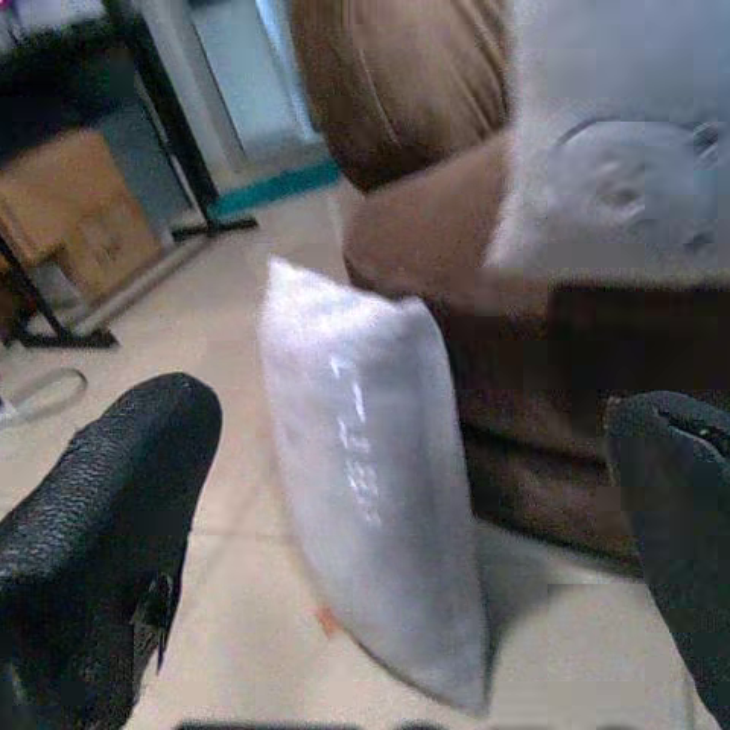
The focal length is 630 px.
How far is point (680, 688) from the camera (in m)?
0.55
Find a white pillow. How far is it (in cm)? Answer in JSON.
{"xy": [377, 473], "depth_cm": 50.1}
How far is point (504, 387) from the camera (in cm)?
53.1
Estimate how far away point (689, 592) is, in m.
0.08
